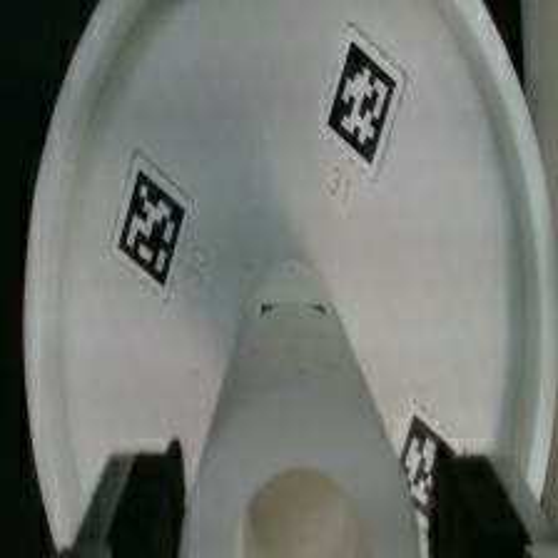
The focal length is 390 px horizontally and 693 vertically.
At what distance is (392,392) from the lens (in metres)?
0.166

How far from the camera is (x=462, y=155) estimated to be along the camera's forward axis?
15.9 cm

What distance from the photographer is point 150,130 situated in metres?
0.158

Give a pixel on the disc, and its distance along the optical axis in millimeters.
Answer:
(237, 125), 158 millimeters

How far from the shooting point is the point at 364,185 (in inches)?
6.31

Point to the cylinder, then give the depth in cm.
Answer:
[295, 399], 6.6 cm

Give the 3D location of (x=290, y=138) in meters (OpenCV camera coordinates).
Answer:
(0.003, -0.031, 0.159)

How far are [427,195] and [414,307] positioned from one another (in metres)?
0.026

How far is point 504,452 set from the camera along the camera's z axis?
0.546ft

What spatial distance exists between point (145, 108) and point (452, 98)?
0.122m

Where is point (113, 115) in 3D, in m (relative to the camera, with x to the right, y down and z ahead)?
(-0.068, -0.036, 0.157)

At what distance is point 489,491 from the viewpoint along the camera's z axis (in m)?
0.077

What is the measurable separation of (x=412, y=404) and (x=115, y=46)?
14.5cm

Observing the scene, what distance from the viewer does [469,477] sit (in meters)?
0.080

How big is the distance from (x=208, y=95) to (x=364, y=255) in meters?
0.073

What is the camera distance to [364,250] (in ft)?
0.532
